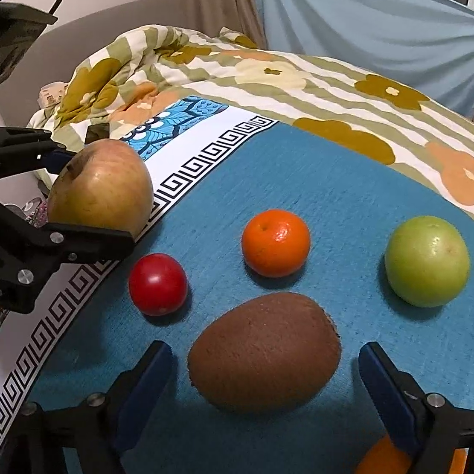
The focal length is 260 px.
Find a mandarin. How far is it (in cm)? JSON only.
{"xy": [275, 243], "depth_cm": 12.6}
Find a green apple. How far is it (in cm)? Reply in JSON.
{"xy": [427, 261], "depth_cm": 11.0}
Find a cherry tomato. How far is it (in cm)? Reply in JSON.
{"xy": [158, 283], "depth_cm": 11.7}
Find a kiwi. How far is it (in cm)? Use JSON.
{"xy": [265, 353], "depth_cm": 9.4}
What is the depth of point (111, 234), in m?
0.113
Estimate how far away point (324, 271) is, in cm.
15.1
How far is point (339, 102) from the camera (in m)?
0.642
